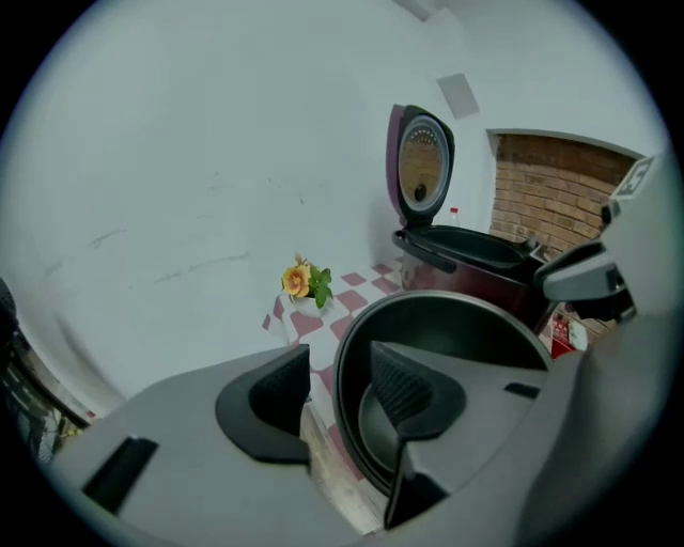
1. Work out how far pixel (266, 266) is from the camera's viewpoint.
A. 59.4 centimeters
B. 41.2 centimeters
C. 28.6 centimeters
B
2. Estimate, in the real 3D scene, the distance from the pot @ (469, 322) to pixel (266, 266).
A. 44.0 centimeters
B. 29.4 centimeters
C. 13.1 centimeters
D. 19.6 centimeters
A
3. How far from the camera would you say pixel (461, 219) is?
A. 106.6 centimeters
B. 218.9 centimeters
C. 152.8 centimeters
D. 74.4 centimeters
D
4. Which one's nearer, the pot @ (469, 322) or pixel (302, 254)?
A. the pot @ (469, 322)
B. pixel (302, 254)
A
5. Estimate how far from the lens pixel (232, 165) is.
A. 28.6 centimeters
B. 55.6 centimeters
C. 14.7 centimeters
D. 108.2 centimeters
A
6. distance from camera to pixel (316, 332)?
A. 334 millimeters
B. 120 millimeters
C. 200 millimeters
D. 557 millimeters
A
